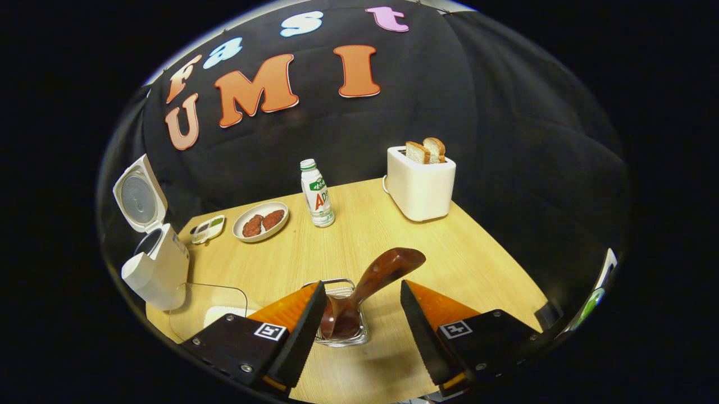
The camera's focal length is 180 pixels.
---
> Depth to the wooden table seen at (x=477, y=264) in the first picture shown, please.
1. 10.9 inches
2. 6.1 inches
1
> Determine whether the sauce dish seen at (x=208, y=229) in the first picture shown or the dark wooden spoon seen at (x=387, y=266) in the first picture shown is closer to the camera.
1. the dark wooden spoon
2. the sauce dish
1
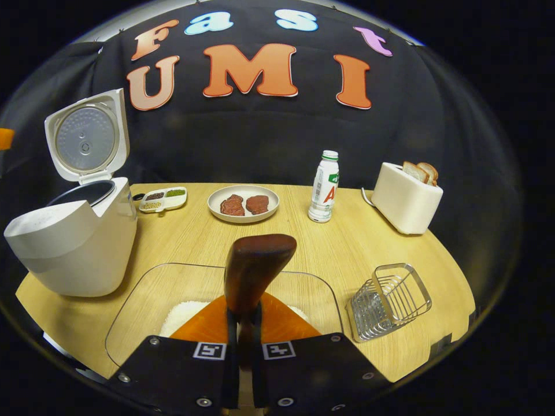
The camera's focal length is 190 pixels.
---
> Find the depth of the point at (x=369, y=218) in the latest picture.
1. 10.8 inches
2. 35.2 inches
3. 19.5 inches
3
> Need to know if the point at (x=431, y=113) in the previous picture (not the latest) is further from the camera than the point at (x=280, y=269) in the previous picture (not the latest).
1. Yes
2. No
1
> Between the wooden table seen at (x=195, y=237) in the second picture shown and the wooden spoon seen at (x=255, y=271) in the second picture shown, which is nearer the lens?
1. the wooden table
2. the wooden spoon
2
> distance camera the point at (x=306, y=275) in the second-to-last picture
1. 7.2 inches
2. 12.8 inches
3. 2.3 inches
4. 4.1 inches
2
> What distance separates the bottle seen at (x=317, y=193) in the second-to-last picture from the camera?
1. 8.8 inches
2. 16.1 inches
2
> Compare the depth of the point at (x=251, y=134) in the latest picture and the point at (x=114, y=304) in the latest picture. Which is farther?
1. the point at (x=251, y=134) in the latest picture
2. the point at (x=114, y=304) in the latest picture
1
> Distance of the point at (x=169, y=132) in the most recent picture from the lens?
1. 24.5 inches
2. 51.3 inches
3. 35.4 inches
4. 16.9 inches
1
